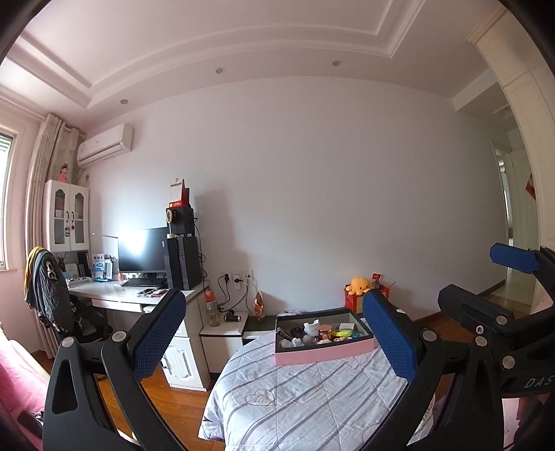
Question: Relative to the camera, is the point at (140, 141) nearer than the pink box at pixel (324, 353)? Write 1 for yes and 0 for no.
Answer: 0

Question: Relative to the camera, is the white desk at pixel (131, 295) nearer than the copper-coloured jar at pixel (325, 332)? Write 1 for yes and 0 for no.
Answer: 0

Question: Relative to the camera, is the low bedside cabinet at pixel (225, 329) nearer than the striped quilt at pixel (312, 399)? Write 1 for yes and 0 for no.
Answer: 0

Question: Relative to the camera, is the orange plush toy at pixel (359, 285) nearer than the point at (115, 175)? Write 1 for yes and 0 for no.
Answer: 1

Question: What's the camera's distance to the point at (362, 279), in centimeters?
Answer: The camera is 146.8 cm from the point at (362, 279).

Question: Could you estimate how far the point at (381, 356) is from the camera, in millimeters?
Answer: Depth: 449 mm.

